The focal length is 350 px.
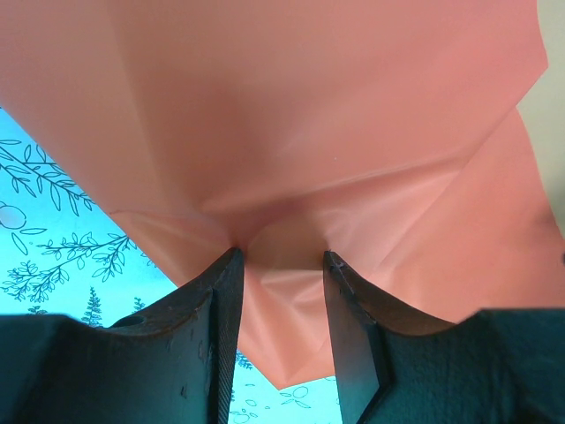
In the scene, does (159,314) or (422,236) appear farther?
(422,236)

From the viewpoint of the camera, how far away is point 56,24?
0.361 feet

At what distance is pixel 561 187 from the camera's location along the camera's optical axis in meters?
0.18

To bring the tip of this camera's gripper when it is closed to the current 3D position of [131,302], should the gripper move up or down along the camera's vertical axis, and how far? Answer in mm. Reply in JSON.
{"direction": "down", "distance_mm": 20}

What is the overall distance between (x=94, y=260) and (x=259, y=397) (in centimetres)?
10.9

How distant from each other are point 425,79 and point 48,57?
0.445ft

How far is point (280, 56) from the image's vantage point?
0.12 metres

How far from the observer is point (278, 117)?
0.428ft

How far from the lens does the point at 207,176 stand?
0.13m

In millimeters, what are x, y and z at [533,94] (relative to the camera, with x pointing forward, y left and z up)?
(160, -119, 56)

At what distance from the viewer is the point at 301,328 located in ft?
0.54

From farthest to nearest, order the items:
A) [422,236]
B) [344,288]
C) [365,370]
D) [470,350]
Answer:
1. [422,236]
2. [344,288]
3. [365,370]
4. [470,350]

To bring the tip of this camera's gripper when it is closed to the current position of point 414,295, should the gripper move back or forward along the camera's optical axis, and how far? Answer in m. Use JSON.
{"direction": "forward", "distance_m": 0.026}

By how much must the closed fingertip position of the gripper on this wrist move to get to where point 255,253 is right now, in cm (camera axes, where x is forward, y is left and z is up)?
(-0.1, 1.1, 0.1)

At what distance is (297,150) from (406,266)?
0.264 feet

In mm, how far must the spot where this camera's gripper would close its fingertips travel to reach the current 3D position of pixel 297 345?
50

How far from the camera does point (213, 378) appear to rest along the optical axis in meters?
0.09

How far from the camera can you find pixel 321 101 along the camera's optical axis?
5.18 inches

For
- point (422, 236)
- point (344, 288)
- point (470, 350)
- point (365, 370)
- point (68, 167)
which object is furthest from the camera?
point (422, 236)

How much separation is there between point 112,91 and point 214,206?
0.176 feet

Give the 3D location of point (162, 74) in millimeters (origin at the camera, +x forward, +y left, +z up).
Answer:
(119, 40, 48)

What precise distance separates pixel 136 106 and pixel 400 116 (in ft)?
0.33

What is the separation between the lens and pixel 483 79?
0.14m

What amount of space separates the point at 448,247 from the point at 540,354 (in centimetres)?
15.0

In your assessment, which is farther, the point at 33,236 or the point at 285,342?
the point at 285,342

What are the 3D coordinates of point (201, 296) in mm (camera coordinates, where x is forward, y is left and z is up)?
(91, 20, -22)

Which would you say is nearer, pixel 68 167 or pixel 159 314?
pixel 159 314
